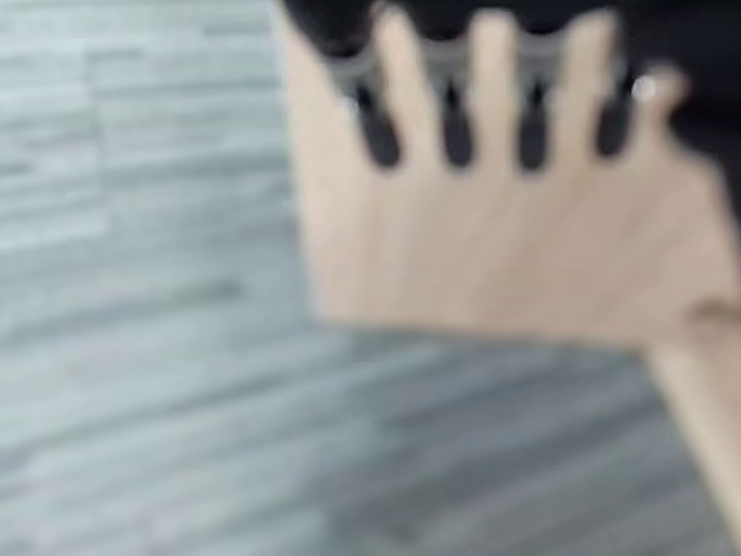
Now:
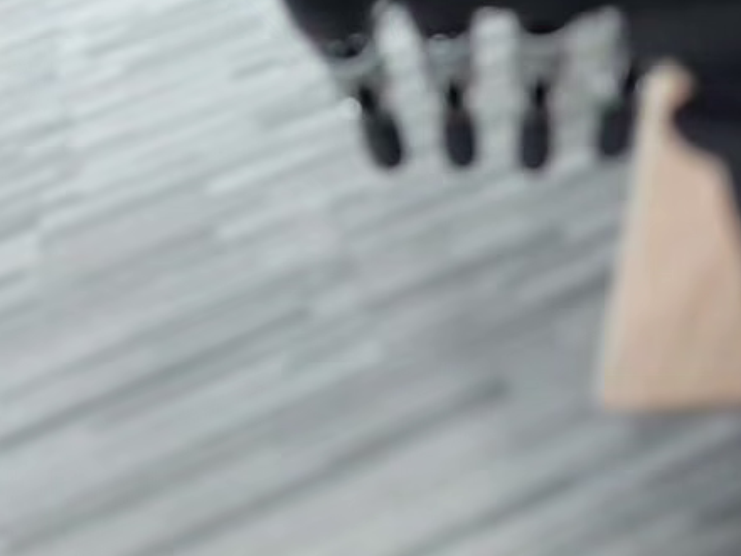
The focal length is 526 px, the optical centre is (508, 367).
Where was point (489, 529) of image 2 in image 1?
[179, 414]
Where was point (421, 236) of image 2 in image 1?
[188, 123]
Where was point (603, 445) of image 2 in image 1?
[316, 356]
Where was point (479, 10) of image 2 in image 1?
on the gripper
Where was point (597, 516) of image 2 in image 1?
[290, 415]
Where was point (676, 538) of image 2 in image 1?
[355, 441]
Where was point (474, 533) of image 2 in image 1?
[162, 416]
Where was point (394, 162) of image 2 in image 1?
on the gripper
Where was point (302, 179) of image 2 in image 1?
[66, 27]
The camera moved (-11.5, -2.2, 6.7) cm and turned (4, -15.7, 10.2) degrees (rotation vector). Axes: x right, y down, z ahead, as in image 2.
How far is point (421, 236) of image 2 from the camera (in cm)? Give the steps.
Same point in image 1: (188, 123)
Lens distortion: small
With the camera's turn undone = (188, 123) rotated by (-4, 15.7, -10.2) degrees = (337, 232)
Shift in x = 337 - 421 = -84 px
Pixels from centre = 337 - 508 = -171 px
Depth = (focal length * move right - pixels from centre * move ahead) / shift = (526 * (-11.5) - (-171) * 6.7) / (-84) = (-6049 - (-1145.7)) / (-84) = -4903.3 / (-84) = 58.4 cm
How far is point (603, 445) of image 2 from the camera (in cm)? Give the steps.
Same point in image 1: (316, 356)
Lens distortion: small
With the camera's turn undone = (316, 356) rotated by (-4, 15.7, -10.2) degrees = (471, 412)
Shift in x = 471 - 603 = -132 px
Pixels from centre = 471 - 508 = -37 px
Depth = (focal length * move right - pixels from centre * move ahead) / shift = (526 * (-11.5) - (-37) * 6.7) / (-132) = (-6049 - (-247.9)) / (-132) = -5801.1 / (-132) = 43.9 cm
